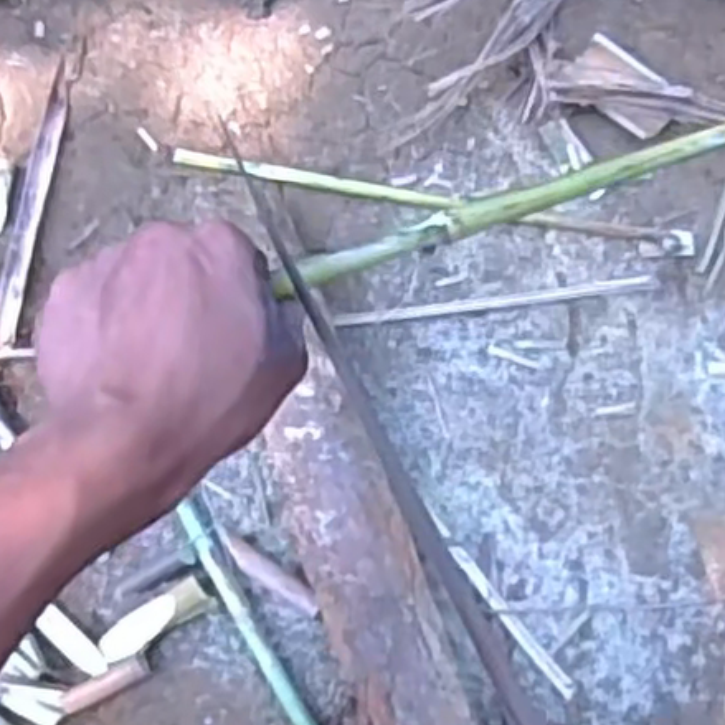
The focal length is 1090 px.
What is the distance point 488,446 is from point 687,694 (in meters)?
0.19

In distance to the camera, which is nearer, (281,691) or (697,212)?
(281,691)

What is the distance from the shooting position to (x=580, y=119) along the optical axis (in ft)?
2.54

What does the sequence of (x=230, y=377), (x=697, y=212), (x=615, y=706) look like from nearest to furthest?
(x=230, y=377) < (x=615, y=706) < (x=697, y=212)

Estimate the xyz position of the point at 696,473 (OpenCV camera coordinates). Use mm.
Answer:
(216, 71, 701)

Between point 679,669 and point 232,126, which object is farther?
point 232,126

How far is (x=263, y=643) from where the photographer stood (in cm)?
68.2

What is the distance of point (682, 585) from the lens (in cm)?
68.1

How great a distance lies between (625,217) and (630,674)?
11.97 inches

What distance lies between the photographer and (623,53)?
0.76 metres

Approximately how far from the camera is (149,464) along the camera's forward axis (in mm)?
357

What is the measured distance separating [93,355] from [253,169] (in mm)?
415

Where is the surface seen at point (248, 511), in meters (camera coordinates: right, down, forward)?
(-0.072, 0.094, 0.708)

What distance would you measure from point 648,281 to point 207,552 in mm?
343

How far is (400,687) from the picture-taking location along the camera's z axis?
61.8 cm

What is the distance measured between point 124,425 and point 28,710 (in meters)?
0.38

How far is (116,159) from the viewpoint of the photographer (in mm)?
791

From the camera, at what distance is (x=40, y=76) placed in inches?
32.01

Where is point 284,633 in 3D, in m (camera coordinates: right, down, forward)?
(-0.047, 0.165, 0.685)

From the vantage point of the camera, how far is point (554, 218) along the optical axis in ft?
2.48

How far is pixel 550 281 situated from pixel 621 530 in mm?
174

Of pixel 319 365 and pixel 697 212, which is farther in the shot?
pixel 697 212

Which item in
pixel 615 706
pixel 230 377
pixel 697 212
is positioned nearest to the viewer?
pixel 230 377
